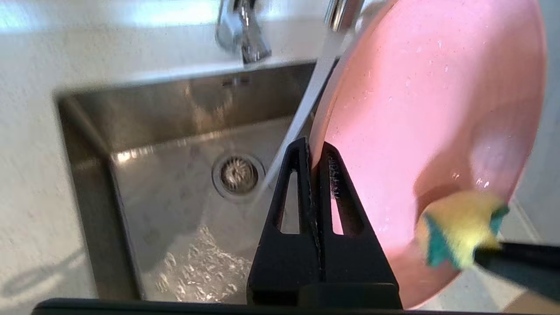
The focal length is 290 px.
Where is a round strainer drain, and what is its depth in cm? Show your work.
Location: (238, 169)
Opposite edges: (220, 195), (250, 155)
Apparent size = √((250 − 220)² + (195 − 155)²) = 50 px
Physical size ≈ 11.3 cm
Depth = focal length × physical size ÷ apparent size = 290 × 11.3 ÷ 50 = 65.5 cm
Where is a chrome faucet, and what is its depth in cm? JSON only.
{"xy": [238, 29], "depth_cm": 40.6}
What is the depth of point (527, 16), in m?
0.16
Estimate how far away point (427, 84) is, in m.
0.16
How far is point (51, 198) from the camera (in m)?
0.31
